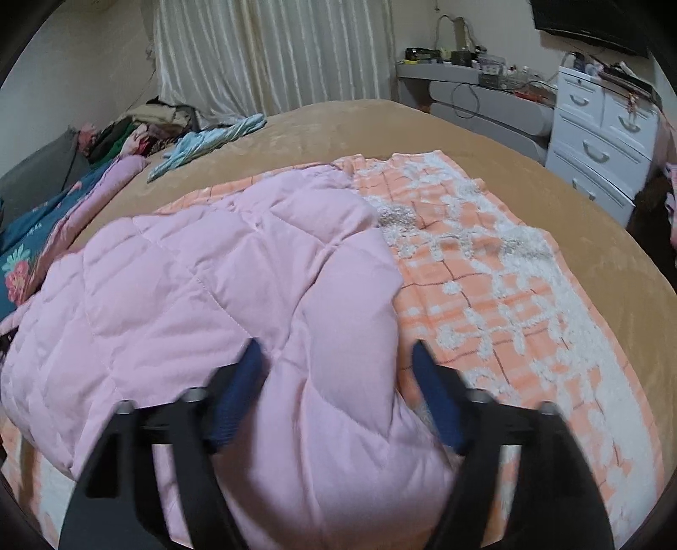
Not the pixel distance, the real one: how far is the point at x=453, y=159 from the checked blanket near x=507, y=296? 336 mm
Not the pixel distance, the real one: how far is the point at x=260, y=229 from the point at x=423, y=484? 162 mm
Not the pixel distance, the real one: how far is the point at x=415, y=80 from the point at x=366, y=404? 2700 mm
